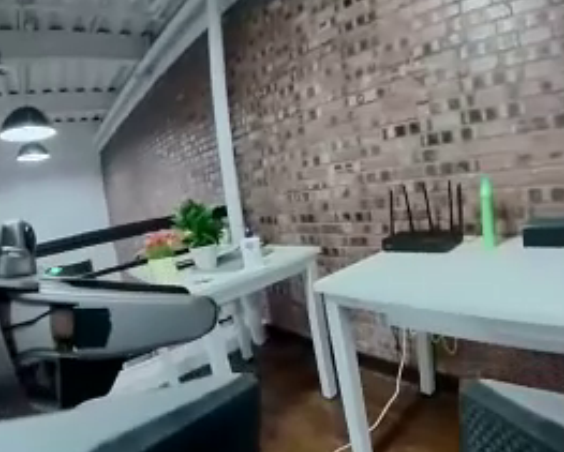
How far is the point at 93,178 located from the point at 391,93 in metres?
6.61

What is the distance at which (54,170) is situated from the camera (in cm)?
578.0

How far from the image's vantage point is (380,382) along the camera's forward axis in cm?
150.7

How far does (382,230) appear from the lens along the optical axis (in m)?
1.41

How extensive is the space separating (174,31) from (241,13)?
34.34 inches

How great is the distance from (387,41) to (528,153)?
29.52 inches

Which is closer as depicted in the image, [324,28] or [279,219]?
[324,28]

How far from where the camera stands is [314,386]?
5.262 feet

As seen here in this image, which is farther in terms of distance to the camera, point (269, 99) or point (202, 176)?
point (202, 176)

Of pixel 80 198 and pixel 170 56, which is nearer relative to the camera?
pixel 170 56

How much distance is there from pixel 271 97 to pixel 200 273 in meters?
1.13

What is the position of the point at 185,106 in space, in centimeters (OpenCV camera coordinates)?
(-87.9, -104.8, 280.8)

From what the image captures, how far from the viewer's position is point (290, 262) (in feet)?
4.26

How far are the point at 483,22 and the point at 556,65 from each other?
0.31 metres

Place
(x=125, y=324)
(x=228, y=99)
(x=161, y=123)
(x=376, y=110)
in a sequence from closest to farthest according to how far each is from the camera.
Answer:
(x=125, y=324) → (x=376, y=110) → (x=228, y=99) → (x=161, y=123)

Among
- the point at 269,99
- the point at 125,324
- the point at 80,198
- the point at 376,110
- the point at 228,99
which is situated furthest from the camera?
the point at 80,198

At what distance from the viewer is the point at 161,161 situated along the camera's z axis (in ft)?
11.43

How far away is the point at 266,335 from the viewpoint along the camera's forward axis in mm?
2294

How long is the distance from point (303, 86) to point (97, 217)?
610.3cm

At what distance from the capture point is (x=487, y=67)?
908 millimetres

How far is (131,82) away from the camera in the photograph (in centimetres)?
358.5

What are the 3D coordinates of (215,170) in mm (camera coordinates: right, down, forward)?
(-521, -427, 2532)

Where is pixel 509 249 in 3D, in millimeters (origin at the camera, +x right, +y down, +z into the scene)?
(686, 77, 831)
